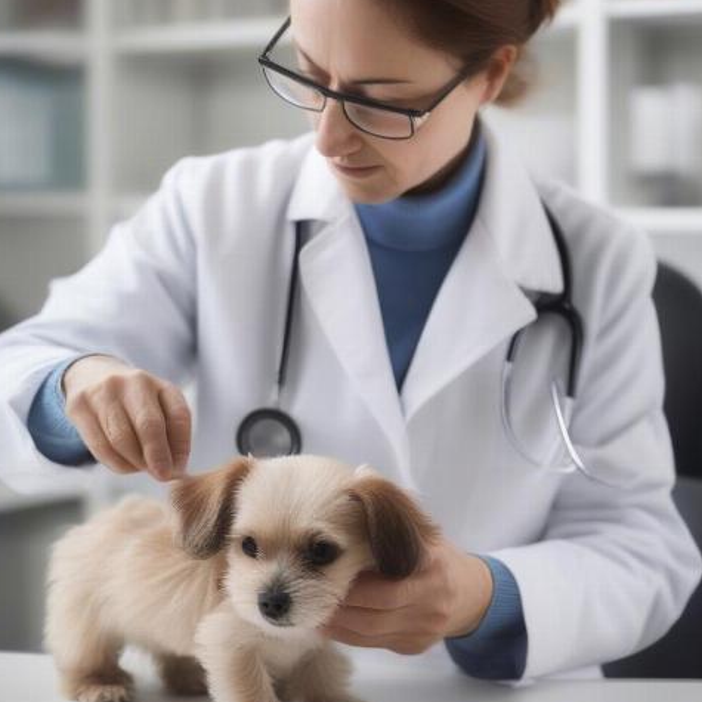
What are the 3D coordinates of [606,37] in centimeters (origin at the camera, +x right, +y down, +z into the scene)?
(47, -58, 220)

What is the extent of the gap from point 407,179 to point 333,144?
0.31ft

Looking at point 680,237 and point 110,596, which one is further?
point 680,237

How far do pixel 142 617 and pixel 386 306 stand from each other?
442 mm

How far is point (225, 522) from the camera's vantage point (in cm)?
80

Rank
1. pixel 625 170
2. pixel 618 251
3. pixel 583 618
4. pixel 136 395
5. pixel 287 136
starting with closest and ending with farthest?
1. pixel 136 395
2. pixel 583 618
3. pixel 618 251
4. pixel 625 170
5. pixel 287 136

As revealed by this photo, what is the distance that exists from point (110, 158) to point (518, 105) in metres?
1.62

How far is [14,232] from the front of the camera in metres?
2.81

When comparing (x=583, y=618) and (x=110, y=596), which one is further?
(x=583, y=618)

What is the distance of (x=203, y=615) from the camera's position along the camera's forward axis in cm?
84

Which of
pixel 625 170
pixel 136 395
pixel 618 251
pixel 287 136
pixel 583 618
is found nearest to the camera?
pixel 136 395

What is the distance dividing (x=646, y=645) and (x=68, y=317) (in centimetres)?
64

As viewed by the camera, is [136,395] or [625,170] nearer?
[136,395]

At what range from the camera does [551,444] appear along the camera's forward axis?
1.16 meters

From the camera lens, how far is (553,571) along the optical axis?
1036 millimetres

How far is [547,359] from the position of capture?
117 centimetres

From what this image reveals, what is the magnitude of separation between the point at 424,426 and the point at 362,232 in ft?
0.65

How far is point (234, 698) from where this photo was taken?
821mm

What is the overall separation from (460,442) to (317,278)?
207 mm

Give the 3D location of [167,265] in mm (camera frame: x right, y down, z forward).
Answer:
(-183, -86, 1216)

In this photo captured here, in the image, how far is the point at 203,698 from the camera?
914mm

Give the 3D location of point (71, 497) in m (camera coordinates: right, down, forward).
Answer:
(-0.63, 0.33, 2.78)

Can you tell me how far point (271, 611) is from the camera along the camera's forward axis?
0.75 metres
